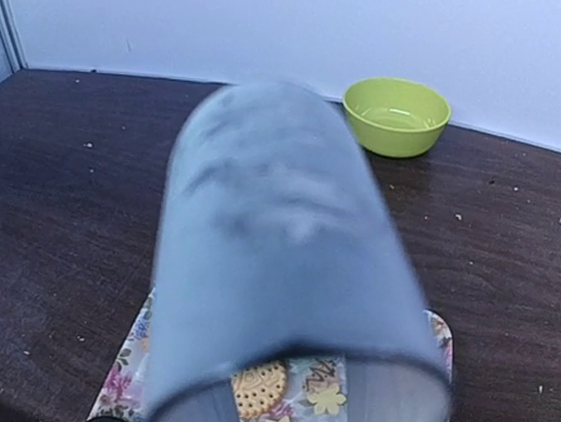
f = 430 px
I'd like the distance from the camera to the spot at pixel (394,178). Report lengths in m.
0.407 meters

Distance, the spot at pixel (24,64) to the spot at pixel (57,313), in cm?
65.5 centimeters

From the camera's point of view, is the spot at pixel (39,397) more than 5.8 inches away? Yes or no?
Yes

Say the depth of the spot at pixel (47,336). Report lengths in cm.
28.6 centimeters

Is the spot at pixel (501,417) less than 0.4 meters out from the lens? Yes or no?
Yes

